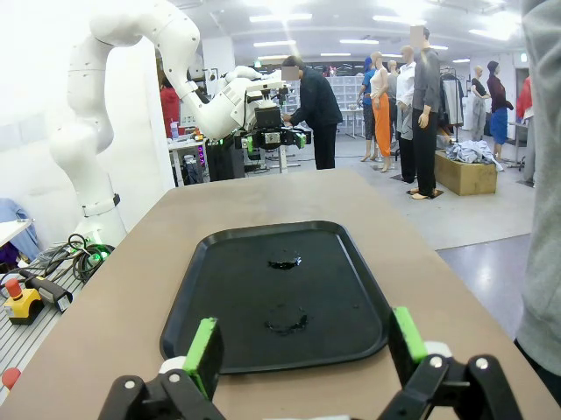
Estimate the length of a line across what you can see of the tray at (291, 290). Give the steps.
Physical span ~ 26.5 cm
Opposite edges: (172, 307), (378, 287)
Apparent span = sqrt((378 - 172)**2 + (307 - 287)**2) = 207 px
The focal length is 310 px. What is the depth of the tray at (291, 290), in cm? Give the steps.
Distance from the camera = focal length * physical span / apparent span = 310 * 26.5 / 207 = 39.7 cm
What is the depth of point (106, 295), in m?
0.436
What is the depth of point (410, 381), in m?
0.081
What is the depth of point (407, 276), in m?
0.419
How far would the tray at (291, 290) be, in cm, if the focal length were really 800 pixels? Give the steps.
Distance from the camera = focal length * physical span / apparent span = 800 * 26.5 / 207 = 102.4 cm
